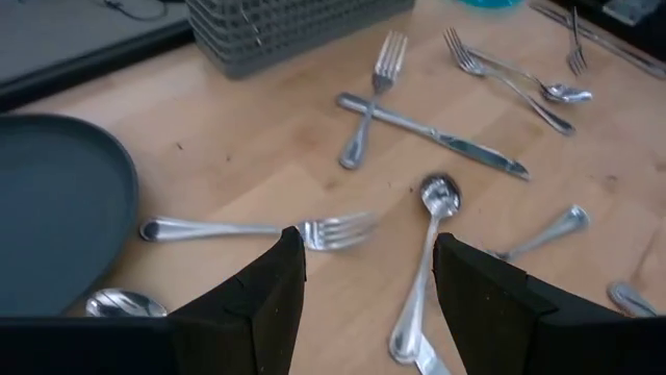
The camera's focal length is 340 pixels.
left/right + up/down from the gripper axis to the fork at (x=391, y=55)
Give it in centimetres. Roughly is fine.
Answer: 6 right, then 7 up
Where is the spoon at (x=114, y=302) left-right relative to the gripper fingers, and how far? Give it in centimetres. Roughly is fine.
Answer: 16 left
How far would the fingers have to move in a straight line to touch the knife at (x=482, y=154)? Give it in centimetres. Roughly is fine. Leave out the unit.
Answer: 28
Compute the up-down displacement of the spoon at (x=114, y=302) from the gripper's pointing axis in the tool frame. Give it in centimetres. Roughly is fine.
Answer: 9 down
Forward distance along the gripper's pointing direction, fingertips to the spoon at (x=114, y=302)? Give it in centimetres. Roughly is fine. Leave out the unit.
Answer: 8
Tell me the along-axis distance from the gripper's tips to the fork at (x=391, y=55). Give it in centimetres. Roughly is fine. Leave out the unit.
Answer: 35
